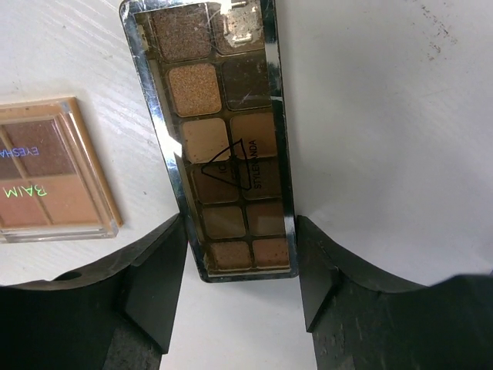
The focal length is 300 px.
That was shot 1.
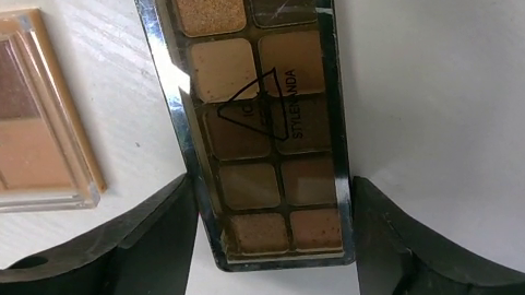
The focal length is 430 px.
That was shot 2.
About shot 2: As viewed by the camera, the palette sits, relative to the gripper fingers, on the left.
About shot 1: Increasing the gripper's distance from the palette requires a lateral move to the right.
